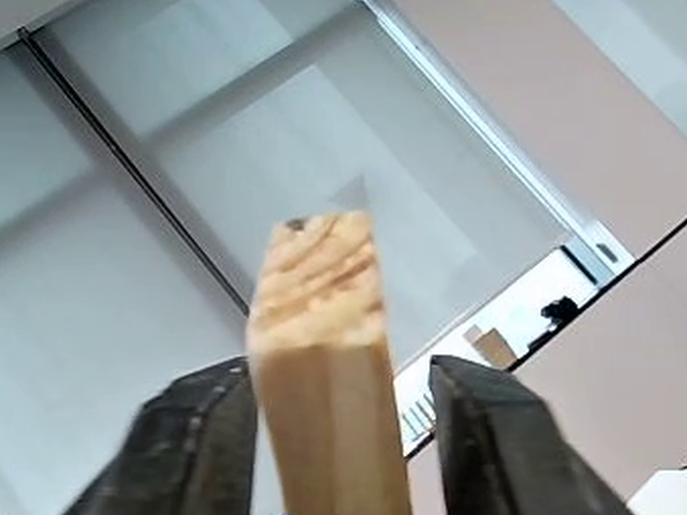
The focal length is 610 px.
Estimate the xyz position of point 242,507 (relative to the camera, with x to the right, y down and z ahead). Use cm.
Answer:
(-1.5, 3.6, 8.4)

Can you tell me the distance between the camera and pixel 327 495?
80mm

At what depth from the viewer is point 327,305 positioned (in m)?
0.084

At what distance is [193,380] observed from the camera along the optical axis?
0.293ft

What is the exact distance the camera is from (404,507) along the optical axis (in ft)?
0.268

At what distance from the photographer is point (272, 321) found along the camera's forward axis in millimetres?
84

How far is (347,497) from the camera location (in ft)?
0.260

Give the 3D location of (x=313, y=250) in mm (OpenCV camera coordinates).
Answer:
(-5, -1, 99)

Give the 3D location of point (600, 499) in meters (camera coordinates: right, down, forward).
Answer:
(0.029, 0.027, 0.065)

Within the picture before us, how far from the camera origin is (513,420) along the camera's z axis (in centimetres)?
7.8

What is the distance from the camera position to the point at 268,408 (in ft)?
0.261

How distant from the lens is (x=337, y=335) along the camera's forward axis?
3.02 inches
